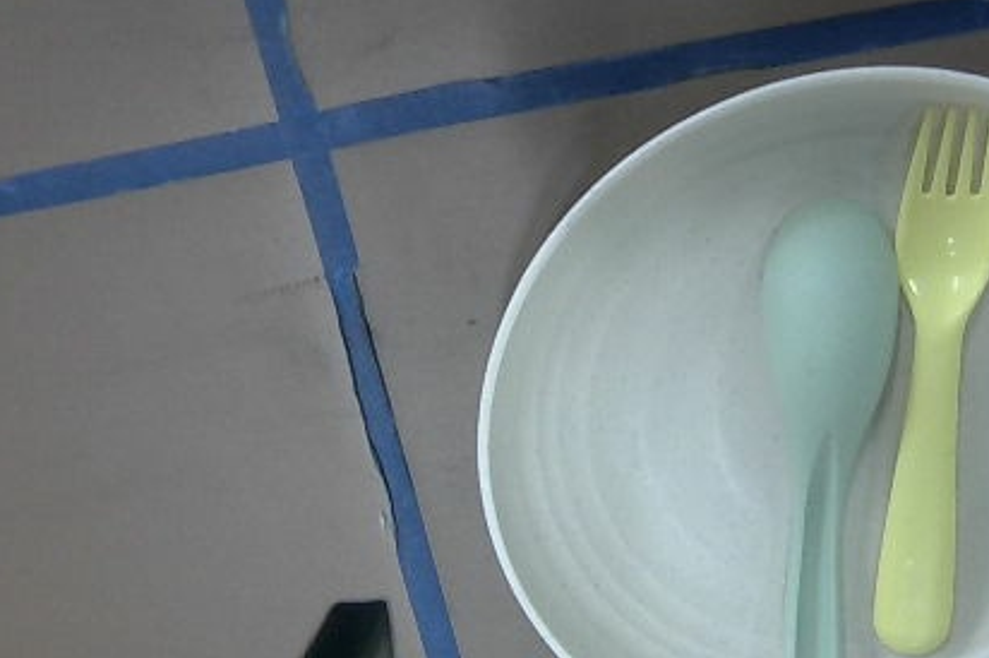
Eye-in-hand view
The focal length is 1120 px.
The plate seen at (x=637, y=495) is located 0.157 m from the end effector's fingertips.
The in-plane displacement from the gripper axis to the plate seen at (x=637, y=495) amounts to 0.018 m left and 0.035 m down.
